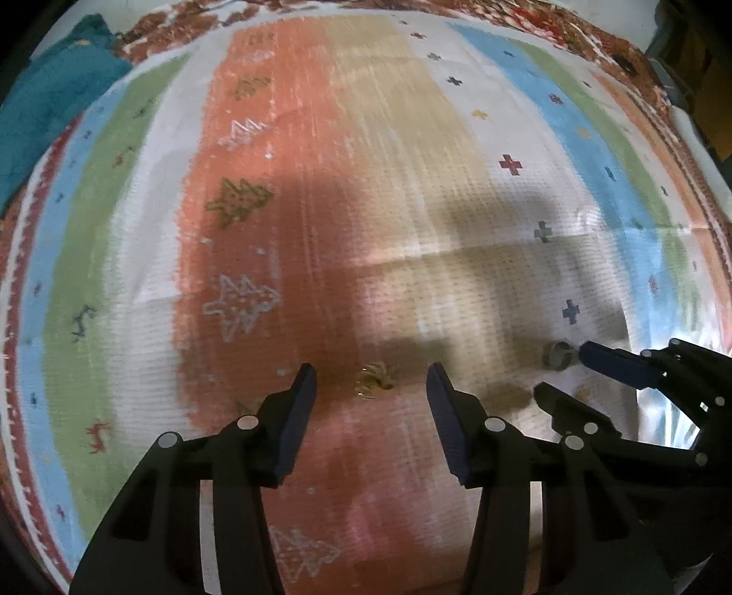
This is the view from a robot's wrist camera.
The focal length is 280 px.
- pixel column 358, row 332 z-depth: 13.7 cm
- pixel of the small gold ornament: column 373, row 386
